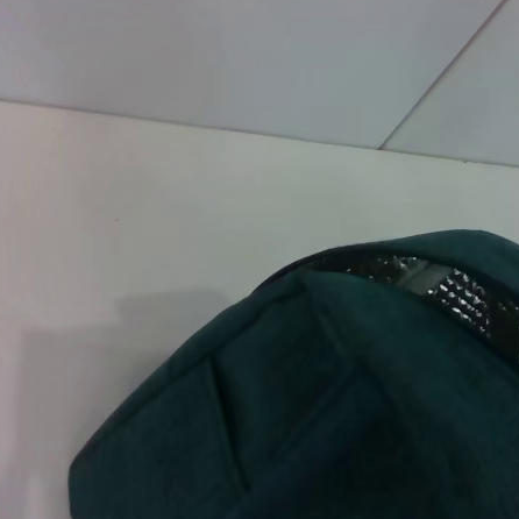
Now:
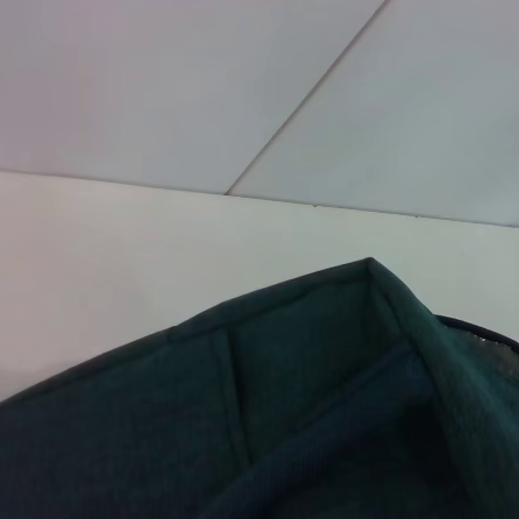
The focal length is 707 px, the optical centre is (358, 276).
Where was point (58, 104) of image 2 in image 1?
[231, 59]
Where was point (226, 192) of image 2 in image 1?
[379, 147]
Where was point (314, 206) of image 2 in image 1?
[464, 162]
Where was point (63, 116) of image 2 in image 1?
[235, 72]
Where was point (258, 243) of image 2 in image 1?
[410, 199]
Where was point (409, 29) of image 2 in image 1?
out of view
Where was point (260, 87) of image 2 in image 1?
[420, 37]
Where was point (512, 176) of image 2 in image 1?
out of view
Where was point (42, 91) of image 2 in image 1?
[218, 46]
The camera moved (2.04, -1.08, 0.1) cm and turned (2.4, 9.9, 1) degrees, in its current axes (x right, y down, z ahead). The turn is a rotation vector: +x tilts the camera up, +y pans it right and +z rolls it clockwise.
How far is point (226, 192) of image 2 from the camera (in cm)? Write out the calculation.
Same point in image 1: (379, 147)
Lens distortion: small
With the camera's turn undone = (379, 147) rotated by (-2.4, -9.9, -1) degrees = (254, 177)
Disparity in x = 254 − 226 = 28 px
Pixels from centre = 254 − 358 = -104 px
Depth = (focal length × move right − pixels from centre × move ahead) ÷ disparity = (707 × 2.04 − (-104) × 0.1) ÷ 28 = (1442.28 − (-10.4)) ÷ 28 = 1452.68 ÷ 28 = 51.9 cm
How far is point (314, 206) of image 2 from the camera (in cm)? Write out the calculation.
Same point in image 1: (464, 162)
Lens distortion: small
With the camera's turn undone = (464, 162) rotated by (-2.4, -9.9, -1) degrees = (339, 193)
Disparity in x = 339 − 314 = 25 px
Pixels from centre = 339 − 358 = -19 px
Depth = (focal length × move right − pixels from centre × move ahead) ÷ disparity = (707 × 2.04 − (-19) × 0.1) ÷ 25 = (1442.28 − (-1.9)) ÷ 25 = 1444.18 ÷ 25 = 57.8 cm
